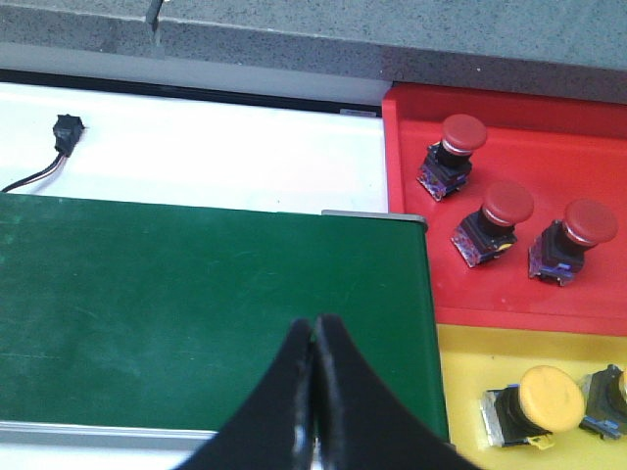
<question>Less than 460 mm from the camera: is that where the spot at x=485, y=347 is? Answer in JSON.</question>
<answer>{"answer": true}</answer>
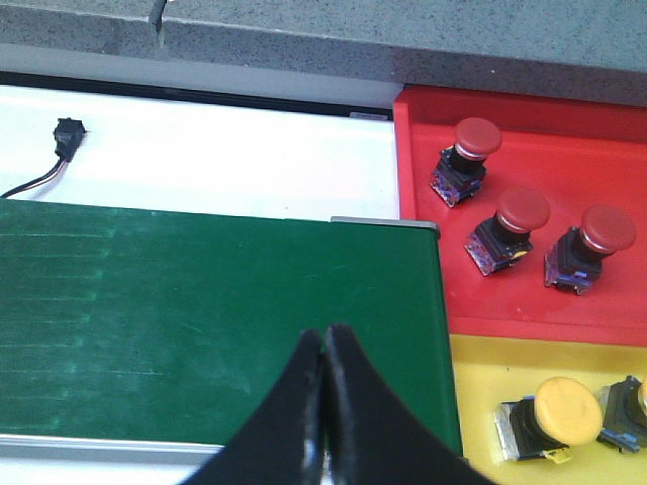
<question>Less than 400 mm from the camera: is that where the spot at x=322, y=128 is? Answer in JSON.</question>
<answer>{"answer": false}</answer>
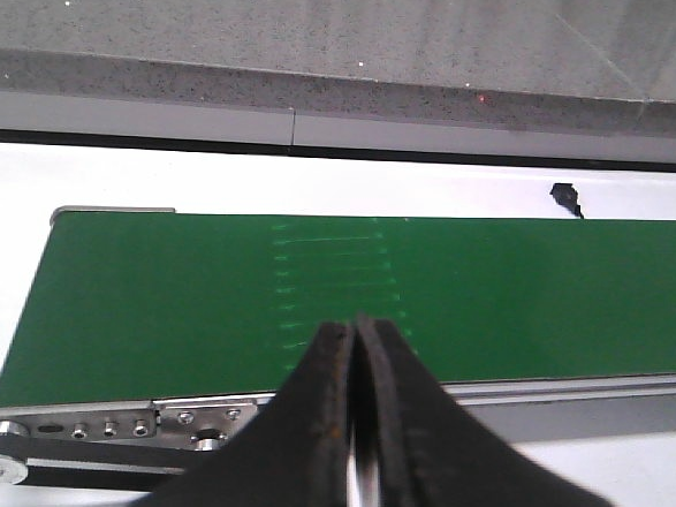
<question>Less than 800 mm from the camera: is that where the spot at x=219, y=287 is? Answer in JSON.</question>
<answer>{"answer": true}</answer>
